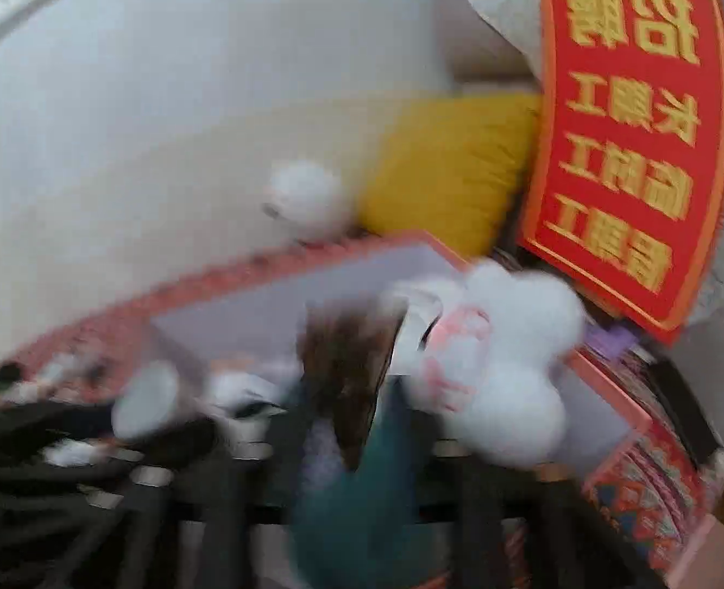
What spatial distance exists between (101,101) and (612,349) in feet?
3.145

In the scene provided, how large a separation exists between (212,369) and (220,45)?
62.0 cm

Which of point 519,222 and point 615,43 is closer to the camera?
point 615,43

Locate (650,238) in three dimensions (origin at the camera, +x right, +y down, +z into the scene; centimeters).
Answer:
(35.2, -7.3, 36.0)

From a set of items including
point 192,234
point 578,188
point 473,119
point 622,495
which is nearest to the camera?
point 622,495

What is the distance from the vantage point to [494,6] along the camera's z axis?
46.1 cm

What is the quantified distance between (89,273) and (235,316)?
1.685ft

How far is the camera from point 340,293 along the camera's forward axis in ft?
1.475

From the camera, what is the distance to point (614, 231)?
40.8 cm

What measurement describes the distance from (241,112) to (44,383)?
2.037 ft

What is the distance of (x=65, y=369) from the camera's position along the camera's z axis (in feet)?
1.535

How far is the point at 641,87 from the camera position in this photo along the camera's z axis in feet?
1.019

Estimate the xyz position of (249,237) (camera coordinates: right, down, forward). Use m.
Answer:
(-0.241, -0.124, 0.784)

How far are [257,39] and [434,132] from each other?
410 mm

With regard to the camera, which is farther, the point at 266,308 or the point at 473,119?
the point at 473,119

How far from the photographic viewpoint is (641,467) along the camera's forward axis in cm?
26.8

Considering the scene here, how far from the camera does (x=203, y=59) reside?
596mm

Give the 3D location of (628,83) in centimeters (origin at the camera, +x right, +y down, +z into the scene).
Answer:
(32.9, -26.7, 32.5)

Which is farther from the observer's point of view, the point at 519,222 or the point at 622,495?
the point at 519,222

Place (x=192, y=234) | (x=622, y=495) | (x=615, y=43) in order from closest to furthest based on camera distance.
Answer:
(x=622, y=495)
(x=615, y=43)
(x=192, y=234)

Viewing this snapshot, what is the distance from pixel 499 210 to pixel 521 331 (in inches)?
15.20

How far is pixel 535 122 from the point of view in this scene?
1.700ft

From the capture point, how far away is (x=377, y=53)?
72.0 cm
